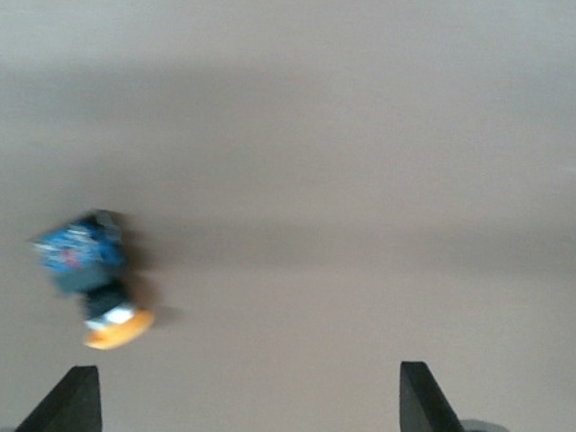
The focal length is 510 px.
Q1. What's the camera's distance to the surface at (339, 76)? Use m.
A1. ~0.271m

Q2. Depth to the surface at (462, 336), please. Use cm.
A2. ~32.0cm

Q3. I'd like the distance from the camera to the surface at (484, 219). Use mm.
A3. ~292mm

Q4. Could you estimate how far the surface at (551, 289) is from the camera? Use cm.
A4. ~30.3cm

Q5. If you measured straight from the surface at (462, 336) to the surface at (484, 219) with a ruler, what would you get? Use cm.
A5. ~7.8cm

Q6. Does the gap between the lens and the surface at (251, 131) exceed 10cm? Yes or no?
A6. Yes

